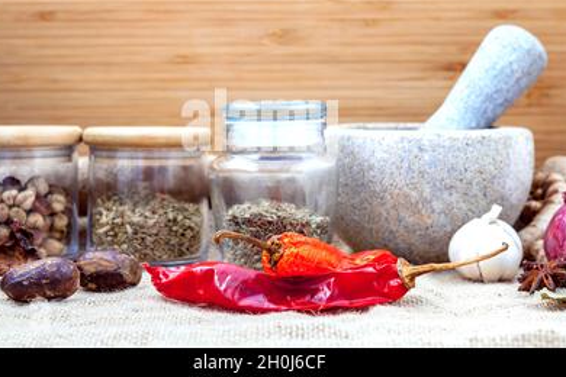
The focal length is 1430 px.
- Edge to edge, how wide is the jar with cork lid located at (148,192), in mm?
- Somewhere near 66 mm.
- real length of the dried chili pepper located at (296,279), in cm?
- I'd put the dried chili pepper located at (296,279) at 17.1 cm.
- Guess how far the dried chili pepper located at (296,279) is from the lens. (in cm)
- Looks like 69.9 cm.
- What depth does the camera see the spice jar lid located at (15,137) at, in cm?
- 77.4 cm.
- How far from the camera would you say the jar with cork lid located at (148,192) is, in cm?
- About 78.8 cm from the camera.
